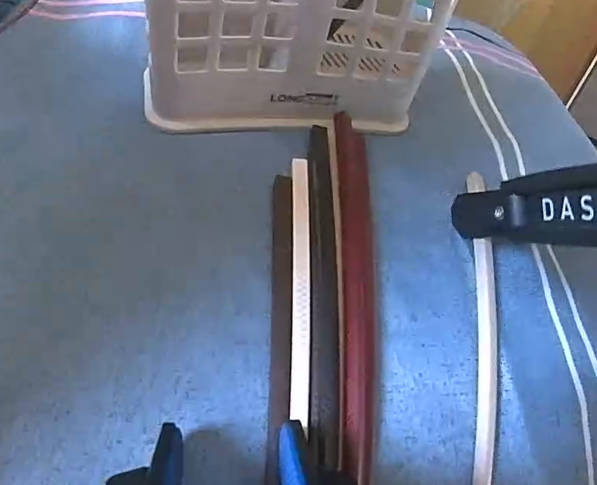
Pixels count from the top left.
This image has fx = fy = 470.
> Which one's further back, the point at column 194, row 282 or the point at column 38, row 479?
point at column 194, row 282
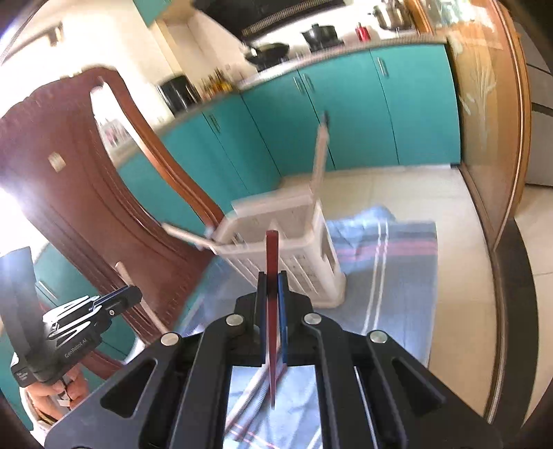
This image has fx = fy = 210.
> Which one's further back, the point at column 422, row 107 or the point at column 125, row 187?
point at column 422, row 107
